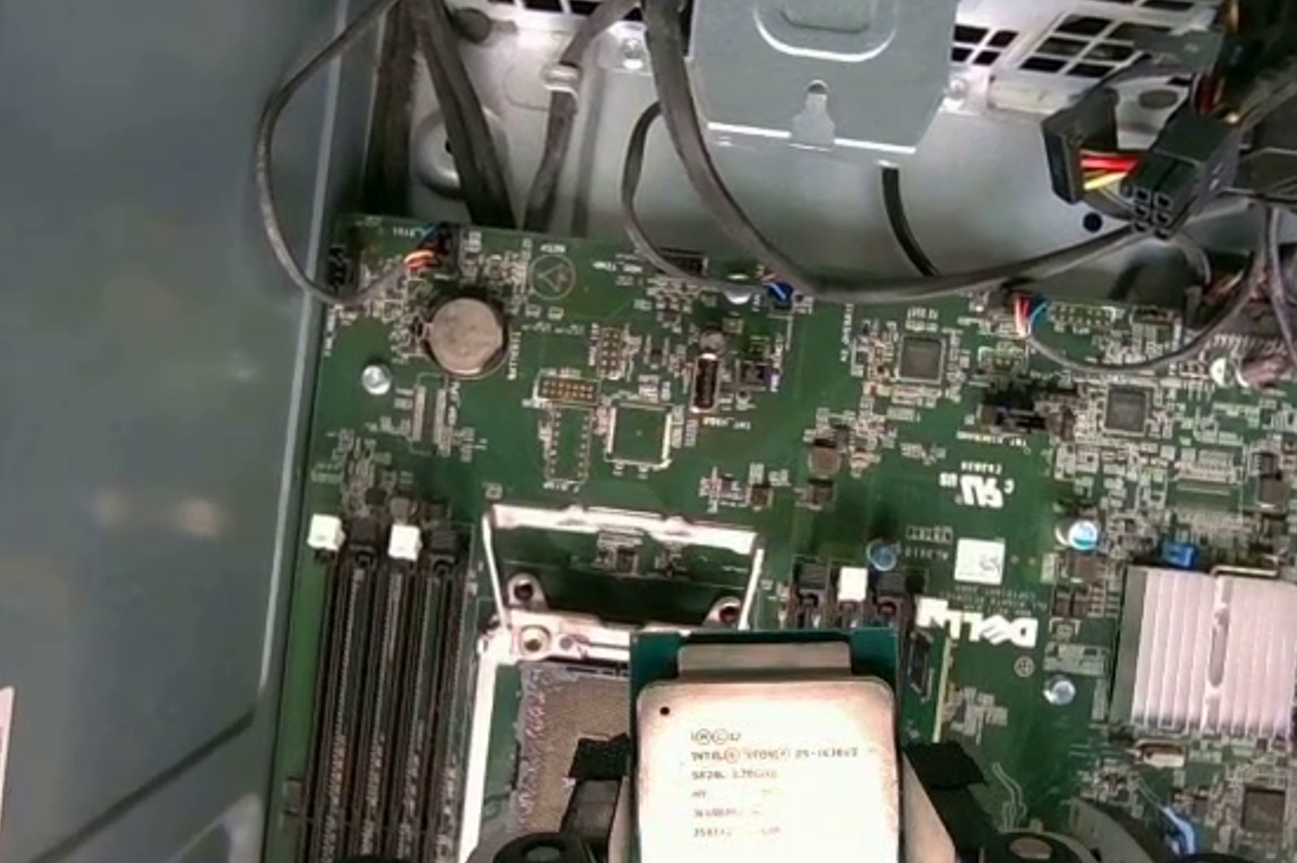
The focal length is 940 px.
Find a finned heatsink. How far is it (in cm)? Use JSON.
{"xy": [1210, 644], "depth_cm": 24.6}
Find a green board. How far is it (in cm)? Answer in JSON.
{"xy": [911, 427], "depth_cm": 25.4}
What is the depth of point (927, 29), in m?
0.172
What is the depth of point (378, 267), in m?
0.252
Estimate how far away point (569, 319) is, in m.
0.253
